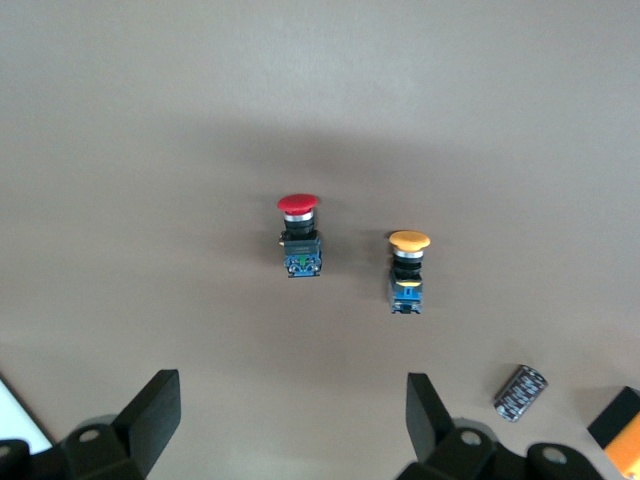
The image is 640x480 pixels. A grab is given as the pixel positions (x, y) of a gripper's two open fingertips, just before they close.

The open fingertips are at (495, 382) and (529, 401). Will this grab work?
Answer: Yes

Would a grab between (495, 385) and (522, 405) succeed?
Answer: Yes

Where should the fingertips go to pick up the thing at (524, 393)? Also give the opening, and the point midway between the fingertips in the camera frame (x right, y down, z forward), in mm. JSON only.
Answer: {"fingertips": [[494, 375], [544, 393]], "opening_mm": 68, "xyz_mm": [232, 168, 451]}

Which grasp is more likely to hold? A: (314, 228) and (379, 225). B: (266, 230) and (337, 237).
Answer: B

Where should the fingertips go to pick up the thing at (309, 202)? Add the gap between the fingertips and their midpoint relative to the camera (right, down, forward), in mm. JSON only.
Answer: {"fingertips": [[272, 236], [330, 232]], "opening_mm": 59, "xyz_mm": [-22, -8, 394]}

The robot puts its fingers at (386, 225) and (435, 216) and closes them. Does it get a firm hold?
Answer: No

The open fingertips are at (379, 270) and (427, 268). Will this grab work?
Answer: Yes

